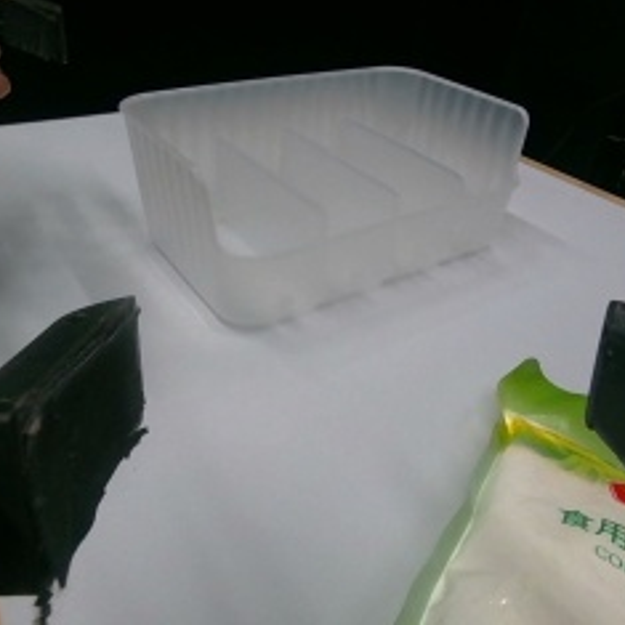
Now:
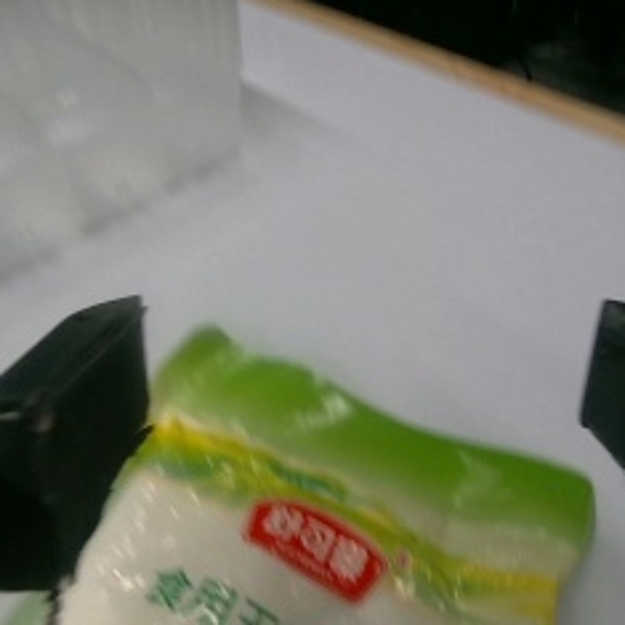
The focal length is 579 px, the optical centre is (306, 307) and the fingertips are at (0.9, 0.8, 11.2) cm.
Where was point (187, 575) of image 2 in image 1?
[585, 514]
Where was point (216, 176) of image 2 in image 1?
[477, 262]
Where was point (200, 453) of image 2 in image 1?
[552, 443]
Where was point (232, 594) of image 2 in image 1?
out of view
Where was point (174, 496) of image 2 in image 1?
[548, 467]
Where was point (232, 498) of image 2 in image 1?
[588, 475]
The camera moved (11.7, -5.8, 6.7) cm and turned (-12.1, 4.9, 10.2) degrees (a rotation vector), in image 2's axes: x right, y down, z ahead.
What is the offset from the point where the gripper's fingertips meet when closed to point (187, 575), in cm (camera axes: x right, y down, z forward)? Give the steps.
Same point in image 1: (585, 514)
Lens distortion: small
Without the rotation = (585, 514) rotated by (12.1, -4.9, -10.2) degrees = (535, 336)
Shift in x = 535 - 187 = 348 px
Pixels from centre = 535 - 306 = 229 px
Depth = (focal length · move right - pixels from centre · move ahead) / shift = (579 · 11.7 - 229 · 6.7) / 348 = (6774.3 - 1534.3) / 348 = 5240 / 348 = 15.1 cm
Right of the camera = (x - centre x) · depth / focal length = (187 - 306) · 15.1 / 579 = -3.1 cm
Down from the camera = (y - centre y) · depth / focal length = (575 - 307) · 15.1 / 579 = 7.0 cm
Offset = (right, down, depth) - fingertips = (-3.1, 7.0, 15.1) - (0.9, 0.8, 11.2) = (-4.0, 6.2, 3.9) cm
Would closing now pinch that exact spot? no
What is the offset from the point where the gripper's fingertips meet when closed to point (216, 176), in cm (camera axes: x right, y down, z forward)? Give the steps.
Same point in image 1: (477, 262)
Lens distortion: small
Without the rotation = (477, 262) rotated by (12.1, -4.9, -10.2) degrees = (409, 111)
Shift in x = 409 - 216 = 193 px
Pixels from centre = 409 - 306 = 103 px
Depth = (focal length · move right - pixels from centre · move ahead) / shift = (579 · 11.7 - 103 · 6.7) / 193 = (6774.3 - 690.1) / 193 = 6084.2 / 193 = 31.5 cm
Right of the camera = (x - centre x) · depth / focal length = (216 - 306) · 31.5 / 579 = -4.9 cm
Down from the camera = (y - centre y) · depth / focal length = (176 - 307) · 31.5 / 579 = -7.1 cm
Offset = (right, down, depth) - fingertips = (-4.9, -7.1, 31.5) - (0.9, 0.8, 11.2) = (-5.8, -7.9, 20.3) cm
Would closing now pinch that exact spot? no
